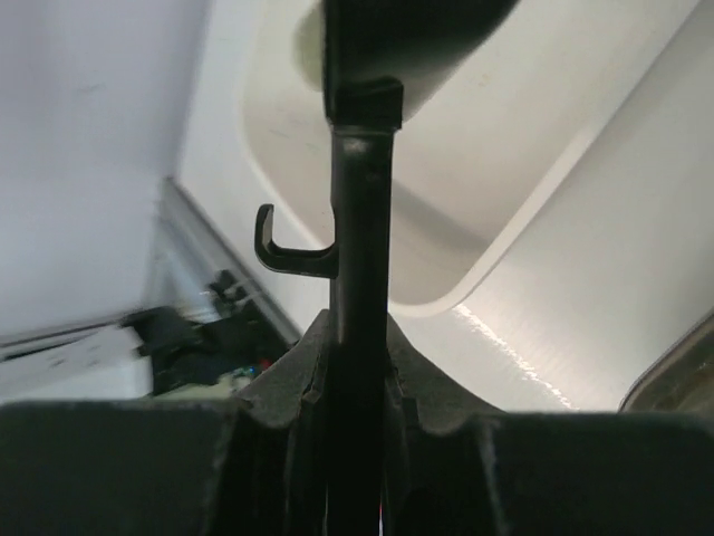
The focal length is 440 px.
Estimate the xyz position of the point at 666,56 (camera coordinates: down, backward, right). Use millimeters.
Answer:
(-113, -231, 164)

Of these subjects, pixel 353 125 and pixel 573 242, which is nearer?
pixel 353 125

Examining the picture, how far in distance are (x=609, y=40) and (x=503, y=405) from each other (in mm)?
250

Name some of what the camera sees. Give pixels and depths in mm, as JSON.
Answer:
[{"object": "litter box", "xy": [686, 374], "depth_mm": 185}, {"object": "scoop handle", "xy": [359, 257], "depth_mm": 91}]

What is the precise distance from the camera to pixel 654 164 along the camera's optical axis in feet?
0.795

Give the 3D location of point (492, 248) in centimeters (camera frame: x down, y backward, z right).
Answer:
(-1.0, -23.4, 7.1)

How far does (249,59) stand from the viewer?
1.191 ft

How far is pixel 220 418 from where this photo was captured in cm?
3.3

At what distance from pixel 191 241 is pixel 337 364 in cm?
59.1

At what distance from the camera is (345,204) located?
0.090m

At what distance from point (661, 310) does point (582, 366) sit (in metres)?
0.060

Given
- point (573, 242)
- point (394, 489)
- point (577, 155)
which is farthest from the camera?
point (573, 242)

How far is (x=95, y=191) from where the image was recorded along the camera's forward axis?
24.52 inches

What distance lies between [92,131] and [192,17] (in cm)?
19.9

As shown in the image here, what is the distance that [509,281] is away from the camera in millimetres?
311

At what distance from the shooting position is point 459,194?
1.071 feet

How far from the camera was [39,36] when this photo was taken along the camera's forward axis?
0.476m

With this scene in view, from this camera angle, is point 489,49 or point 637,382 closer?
point 637,382
